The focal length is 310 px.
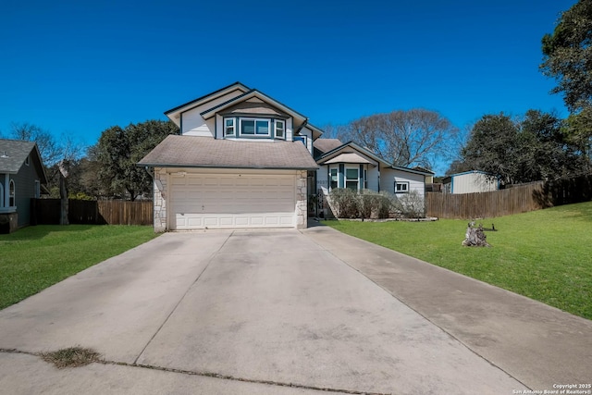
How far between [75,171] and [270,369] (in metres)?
39.5

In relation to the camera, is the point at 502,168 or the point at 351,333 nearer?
the point at 351,333

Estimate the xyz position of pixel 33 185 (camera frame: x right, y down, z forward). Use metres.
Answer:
(-15.91, -0.73, 18.77)

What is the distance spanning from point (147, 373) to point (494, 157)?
1072 inches

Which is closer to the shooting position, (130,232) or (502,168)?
(130,232)

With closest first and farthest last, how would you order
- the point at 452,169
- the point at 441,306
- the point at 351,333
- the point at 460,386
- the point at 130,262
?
the point at 460,386 → the point at 351,333 → the point at 441,306 → the point at 130,262 → the point at 452,169

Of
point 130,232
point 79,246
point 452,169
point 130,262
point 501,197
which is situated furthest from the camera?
point 452,169

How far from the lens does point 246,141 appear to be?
613 inches

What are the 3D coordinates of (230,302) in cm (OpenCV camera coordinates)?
(-93, 149, 441)

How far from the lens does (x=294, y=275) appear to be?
19.3ft

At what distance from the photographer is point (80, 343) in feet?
10.3

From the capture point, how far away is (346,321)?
3.72 meters

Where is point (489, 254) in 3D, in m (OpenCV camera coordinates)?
(4.61, 1.37, 7.36)

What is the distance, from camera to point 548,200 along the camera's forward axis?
19188 millimetres

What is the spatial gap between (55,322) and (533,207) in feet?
77.0

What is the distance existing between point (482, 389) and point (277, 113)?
1485cm

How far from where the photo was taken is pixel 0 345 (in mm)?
3090

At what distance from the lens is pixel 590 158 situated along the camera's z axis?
22.6m

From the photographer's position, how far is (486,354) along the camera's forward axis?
2873 millimetres

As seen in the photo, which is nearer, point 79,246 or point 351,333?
point 351,333

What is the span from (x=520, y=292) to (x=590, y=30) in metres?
16.7

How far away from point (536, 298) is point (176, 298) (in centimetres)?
523

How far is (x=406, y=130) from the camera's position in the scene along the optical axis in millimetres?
37250
